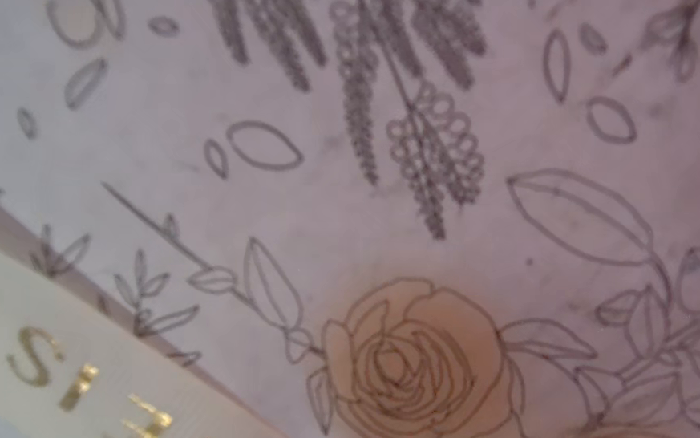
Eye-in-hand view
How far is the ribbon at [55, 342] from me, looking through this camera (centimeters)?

approx. 8.4 centimeters

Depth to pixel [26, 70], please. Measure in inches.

approx. 3.0 inches

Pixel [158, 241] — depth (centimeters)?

approx. 7.8 centimeters

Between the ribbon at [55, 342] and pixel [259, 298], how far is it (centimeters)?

approx. 3.0 centimeters

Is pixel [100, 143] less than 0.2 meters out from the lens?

yes

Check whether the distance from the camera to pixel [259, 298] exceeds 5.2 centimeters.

yes

